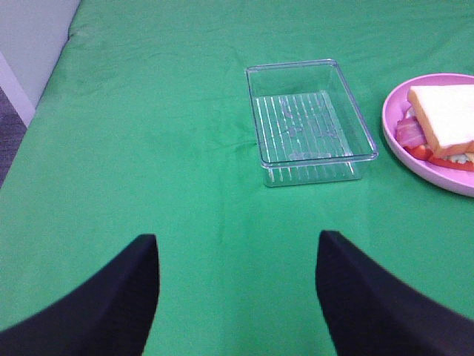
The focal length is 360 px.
Prompt: Distance between end-effector fingertips and the sandwich at <435, 131>? (in inches) No need to be exact.
Response: 15 inches

